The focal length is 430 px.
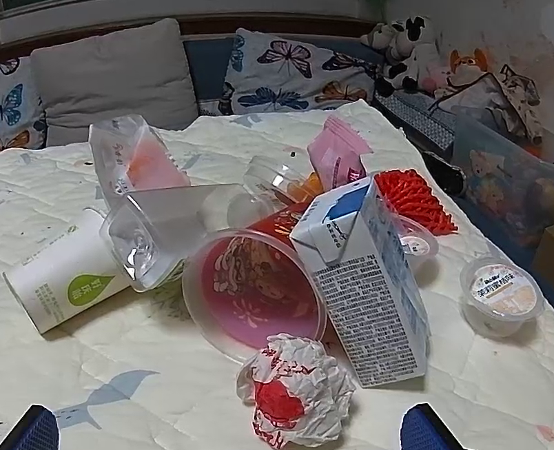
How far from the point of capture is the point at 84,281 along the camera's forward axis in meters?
0.258

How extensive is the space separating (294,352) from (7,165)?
0.547 metres

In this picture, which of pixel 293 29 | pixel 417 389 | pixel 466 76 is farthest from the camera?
pixel 293 29

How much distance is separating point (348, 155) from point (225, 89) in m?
1.463

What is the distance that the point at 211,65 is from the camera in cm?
160.9

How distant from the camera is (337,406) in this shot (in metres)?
0.205

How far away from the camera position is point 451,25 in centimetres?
150.1

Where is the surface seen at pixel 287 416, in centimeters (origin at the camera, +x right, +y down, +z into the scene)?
(0.7, 9.1, 18.8)

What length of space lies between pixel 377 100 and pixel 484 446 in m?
1.650

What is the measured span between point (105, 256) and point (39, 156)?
39.7cm

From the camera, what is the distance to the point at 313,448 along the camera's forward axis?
7.98 inches

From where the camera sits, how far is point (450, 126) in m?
1.304

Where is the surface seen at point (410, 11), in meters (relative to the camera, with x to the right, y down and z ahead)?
(0.647, -1.022, 1.761)

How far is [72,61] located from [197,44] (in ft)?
1.609

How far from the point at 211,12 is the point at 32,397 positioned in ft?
7.614

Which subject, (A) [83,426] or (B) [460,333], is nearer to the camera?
(A) [83,426]

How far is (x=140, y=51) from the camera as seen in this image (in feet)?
4.721

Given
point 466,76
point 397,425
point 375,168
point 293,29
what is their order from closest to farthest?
point 397,425
point 375,168
point 466,76
point 293,29

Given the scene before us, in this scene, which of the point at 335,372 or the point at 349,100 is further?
the point at 349,100

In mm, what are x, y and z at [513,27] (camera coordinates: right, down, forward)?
(816, -698, 1173)

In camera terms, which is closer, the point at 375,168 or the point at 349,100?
the point at 375,168

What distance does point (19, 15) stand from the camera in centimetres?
185.4

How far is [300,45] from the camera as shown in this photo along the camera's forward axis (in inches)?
63.02
